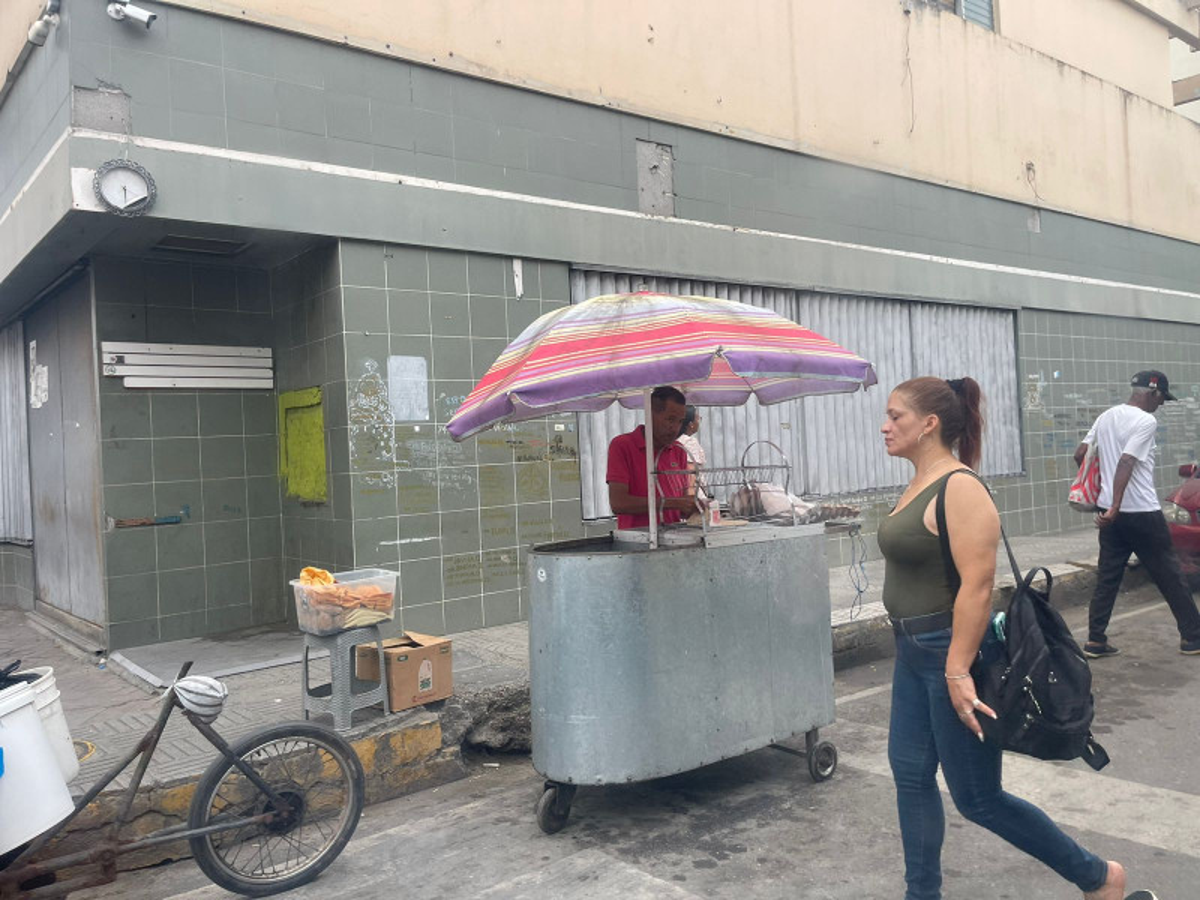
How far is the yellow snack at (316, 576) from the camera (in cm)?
492.2
